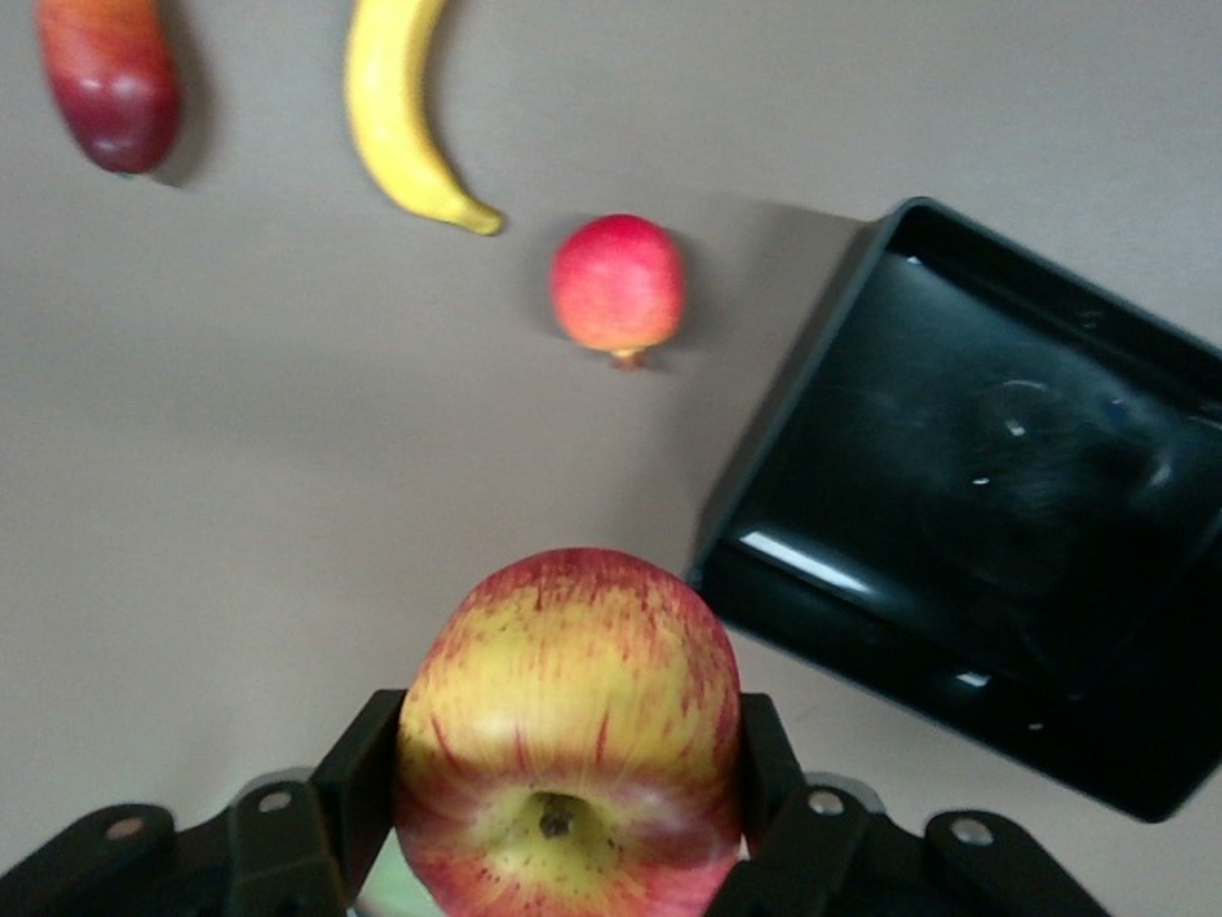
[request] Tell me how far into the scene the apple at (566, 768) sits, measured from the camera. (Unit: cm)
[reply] 12.4 cm
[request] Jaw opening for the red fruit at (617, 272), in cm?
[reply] 7.6 cm
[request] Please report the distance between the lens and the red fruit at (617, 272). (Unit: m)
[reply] 0.392 m
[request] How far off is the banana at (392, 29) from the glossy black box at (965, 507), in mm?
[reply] 448 mm
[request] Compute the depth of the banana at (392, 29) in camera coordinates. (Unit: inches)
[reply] 15.6 in
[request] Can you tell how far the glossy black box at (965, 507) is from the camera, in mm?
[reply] 486 mm
